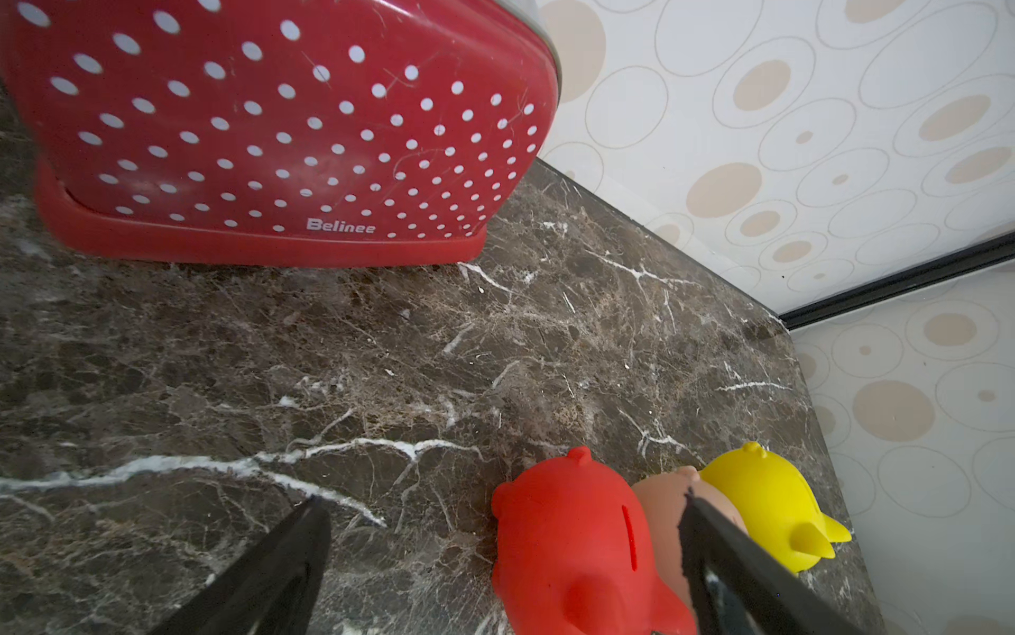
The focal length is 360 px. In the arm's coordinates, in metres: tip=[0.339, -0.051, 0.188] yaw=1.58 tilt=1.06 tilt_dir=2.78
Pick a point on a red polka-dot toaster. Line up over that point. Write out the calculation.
Red polka-dot toaster: at (319, 133)
Going straight down, the gripper lands at: (353, 518)
Offset right in the picture ≈ -0.071 m
Offset up in the picture ≈ 0.155 m
Picture right, in the arm's axes = (cos(yaw), sin(yaw)) = (cos(1.58), sin(1.58)) = (-0.009, 1.000)
Picture up, in the arm's axes = (-sin(yaw), cos(yaw)) = (-1.000, -0.009)
Move = offset right · picture right + offset up · picture up = -0.071 · (-0.009, 1.000) + 0.155 · (-1.000, -0.009) = (-0.154, -0.072) m
New position = tip + move = (0.339, -0.051) + (-0.154, -0.072) = (0.185, -0.123) m
Length of the move = √((-0.154)² + (-0.072)²) = 0.170 m
Lined up already (within 0.02 m)? 0.170 ≥ 0.02, so no
